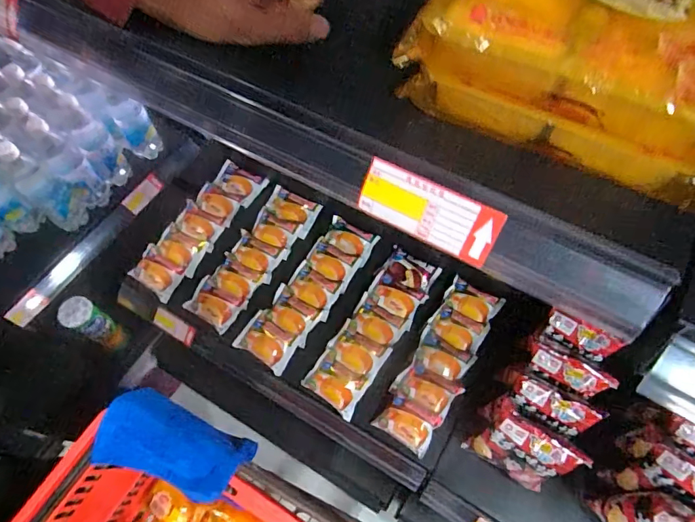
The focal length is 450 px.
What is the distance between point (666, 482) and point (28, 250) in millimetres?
1150

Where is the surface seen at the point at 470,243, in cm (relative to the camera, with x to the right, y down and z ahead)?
(7.9, -1.1, 29.1)

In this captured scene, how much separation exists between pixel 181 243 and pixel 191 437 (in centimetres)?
47.9

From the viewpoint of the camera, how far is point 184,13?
329mm

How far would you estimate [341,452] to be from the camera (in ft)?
3.404

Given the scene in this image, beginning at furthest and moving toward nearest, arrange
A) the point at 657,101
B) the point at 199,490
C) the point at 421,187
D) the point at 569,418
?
the point at 569,418
the point at 199,490
the point at 421,187
the point at 657,101

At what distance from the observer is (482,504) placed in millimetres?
738

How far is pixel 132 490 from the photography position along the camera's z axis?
629mm

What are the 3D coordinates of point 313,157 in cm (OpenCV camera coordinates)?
(-2.4, -7.2, 31.9)

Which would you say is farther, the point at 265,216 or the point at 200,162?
the point at 200,162

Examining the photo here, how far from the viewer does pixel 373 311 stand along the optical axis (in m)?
0.829

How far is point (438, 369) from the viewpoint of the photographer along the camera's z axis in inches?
30.79

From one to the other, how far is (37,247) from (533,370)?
94.0 centimetres

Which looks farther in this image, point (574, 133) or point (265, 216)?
point (265, 216)

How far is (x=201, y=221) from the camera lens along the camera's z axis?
2.933 feet

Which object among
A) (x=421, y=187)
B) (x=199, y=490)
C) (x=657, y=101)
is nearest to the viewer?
(x=657, y=101)

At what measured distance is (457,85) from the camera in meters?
0.275

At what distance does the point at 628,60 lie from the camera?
0.742 feet

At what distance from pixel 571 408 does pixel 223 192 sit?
0.736 metres

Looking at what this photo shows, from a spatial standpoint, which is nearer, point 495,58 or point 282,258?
point 495,58

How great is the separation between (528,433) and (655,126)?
51.3 centimetres

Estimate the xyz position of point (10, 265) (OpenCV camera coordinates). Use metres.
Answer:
(-0.661, 0.008, 0.893)

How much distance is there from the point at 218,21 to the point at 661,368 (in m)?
0.368
